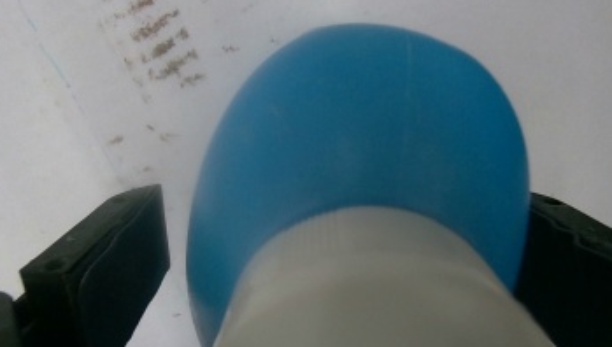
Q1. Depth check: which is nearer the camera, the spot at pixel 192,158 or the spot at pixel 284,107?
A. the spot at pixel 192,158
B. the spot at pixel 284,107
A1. B

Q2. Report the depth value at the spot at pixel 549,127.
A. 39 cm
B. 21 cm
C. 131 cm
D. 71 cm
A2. B

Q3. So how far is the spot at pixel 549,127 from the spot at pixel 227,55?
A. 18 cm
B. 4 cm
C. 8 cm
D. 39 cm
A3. A

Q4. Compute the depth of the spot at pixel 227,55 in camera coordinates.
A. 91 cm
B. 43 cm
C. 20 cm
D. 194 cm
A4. C

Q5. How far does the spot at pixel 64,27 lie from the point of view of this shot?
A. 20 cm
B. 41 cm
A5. A

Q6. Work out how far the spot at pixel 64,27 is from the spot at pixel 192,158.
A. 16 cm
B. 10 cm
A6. B

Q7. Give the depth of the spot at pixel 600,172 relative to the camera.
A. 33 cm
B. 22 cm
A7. B

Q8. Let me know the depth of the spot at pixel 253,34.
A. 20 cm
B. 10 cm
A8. A

